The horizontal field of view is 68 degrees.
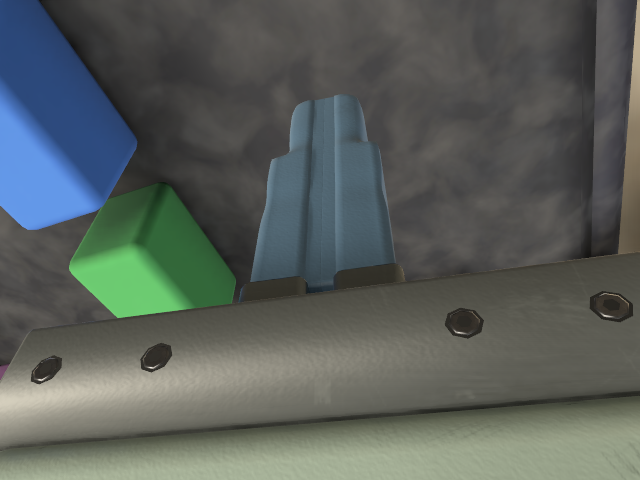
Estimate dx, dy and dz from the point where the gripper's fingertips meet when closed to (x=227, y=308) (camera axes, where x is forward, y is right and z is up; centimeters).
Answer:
(-7.8, -1.8, -4.3)

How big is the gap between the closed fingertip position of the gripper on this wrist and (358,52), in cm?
16.5

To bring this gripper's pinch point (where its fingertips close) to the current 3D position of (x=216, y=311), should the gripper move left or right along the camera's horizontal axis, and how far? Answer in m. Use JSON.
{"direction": "left", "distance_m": 0.020}

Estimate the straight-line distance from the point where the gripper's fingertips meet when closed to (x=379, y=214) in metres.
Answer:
0.062

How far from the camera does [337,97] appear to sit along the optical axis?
13.7cm

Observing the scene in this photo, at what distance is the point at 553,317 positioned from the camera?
0.193 ft

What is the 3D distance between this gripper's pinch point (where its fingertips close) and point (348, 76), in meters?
0.168

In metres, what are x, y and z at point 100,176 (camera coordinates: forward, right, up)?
(0.281, -0.131, 0.038)

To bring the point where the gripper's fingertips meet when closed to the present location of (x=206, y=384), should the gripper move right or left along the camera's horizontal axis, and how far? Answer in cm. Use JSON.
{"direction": "left", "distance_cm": 1.9}

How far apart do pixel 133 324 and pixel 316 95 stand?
0.859 feet

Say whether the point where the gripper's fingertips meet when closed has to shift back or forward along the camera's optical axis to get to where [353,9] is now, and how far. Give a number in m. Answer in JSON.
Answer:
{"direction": "forward", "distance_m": 0.124}

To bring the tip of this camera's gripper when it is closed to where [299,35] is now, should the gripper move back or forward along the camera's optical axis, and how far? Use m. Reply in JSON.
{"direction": "forward", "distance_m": 0.135}

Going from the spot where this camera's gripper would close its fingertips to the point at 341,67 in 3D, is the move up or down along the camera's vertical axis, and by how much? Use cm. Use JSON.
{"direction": "up", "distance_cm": 7.6}

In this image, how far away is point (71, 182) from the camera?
0.865 ft

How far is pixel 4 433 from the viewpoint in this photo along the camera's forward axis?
0.209ft

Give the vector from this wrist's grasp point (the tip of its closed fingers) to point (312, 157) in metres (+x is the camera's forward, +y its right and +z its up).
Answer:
(-0.032, -0.006, -0.012)

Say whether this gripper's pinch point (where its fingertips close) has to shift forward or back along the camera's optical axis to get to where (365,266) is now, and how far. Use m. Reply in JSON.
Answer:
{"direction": "back", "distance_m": 0.065}

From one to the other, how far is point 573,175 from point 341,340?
0.354 metres

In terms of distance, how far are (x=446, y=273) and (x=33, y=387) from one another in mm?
387

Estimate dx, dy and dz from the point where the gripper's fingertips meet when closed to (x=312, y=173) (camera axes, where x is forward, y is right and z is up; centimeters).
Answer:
(-3.8, -0.6, -1.7)
